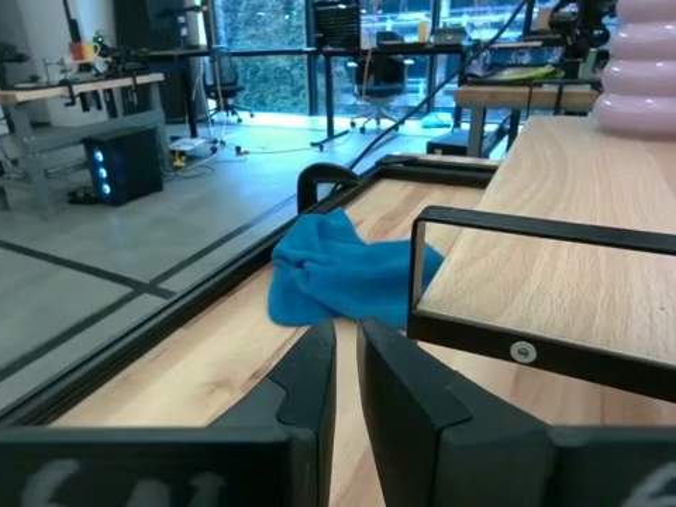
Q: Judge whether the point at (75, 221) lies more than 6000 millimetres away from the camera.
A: no
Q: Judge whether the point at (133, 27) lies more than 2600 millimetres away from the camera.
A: yes
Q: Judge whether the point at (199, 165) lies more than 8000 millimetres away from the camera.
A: no
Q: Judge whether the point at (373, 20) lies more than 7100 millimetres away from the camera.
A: no
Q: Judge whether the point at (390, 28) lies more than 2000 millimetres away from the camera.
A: yes
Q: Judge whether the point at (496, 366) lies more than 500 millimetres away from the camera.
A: no
